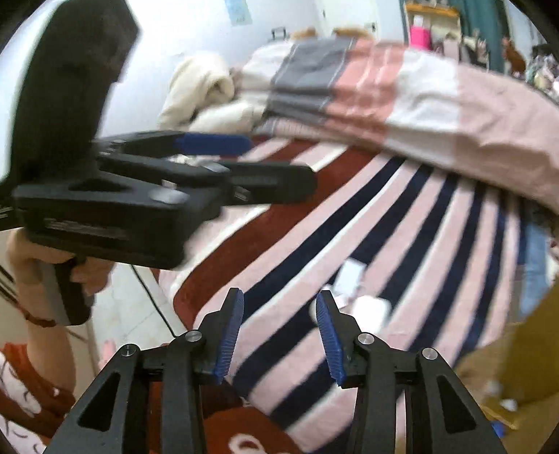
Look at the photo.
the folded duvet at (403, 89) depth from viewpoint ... 0.38 meters
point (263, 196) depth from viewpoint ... 0.11 meters
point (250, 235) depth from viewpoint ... 0.37 meters
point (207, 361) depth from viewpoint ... 0.06 meters
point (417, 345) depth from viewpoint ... 0.20 meters
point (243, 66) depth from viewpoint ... 0.62 meters
